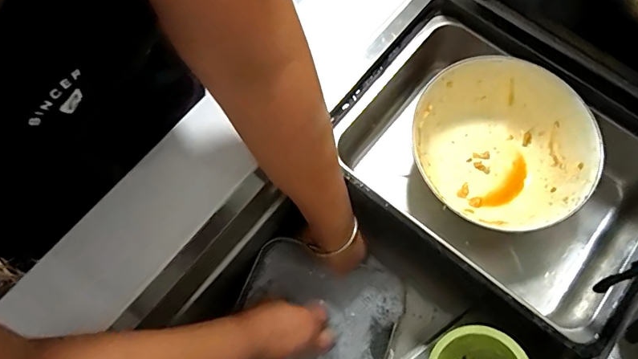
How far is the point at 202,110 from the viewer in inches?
19.31

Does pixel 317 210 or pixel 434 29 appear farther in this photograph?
pixel 434 29

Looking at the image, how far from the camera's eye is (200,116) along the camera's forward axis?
0.492 m

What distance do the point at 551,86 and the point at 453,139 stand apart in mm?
128

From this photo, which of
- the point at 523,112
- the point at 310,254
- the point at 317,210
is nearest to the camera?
the point at 317,210

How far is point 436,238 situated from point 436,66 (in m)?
0.238

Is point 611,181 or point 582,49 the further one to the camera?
point 611,181

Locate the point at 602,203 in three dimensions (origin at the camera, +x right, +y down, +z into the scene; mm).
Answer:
(354, 30, 540)

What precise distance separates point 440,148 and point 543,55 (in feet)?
0.518

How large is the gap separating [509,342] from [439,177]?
0.667 ft

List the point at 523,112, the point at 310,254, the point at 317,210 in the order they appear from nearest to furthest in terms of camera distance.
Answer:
the point at 317,210 < the point at 523,112 < the point at 310,254

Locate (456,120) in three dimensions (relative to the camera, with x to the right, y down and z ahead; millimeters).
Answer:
(176, -76, 568)

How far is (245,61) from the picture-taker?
13.35 inches

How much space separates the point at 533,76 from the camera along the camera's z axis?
509mm

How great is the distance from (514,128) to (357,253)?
0.253 m

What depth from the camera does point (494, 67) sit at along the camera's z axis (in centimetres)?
52.5

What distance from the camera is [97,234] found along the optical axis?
47.1 centimetres

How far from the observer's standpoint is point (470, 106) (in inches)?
22.35

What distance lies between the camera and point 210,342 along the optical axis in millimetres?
437

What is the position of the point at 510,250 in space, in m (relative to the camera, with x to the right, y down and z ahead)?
(0.231, 0.086, 0.530)

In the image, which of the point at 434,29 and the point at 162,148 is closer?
the point at 162,148

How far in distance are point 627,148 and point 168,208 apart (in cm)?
51.3

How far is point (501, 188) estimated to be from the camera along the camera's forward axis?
545mm
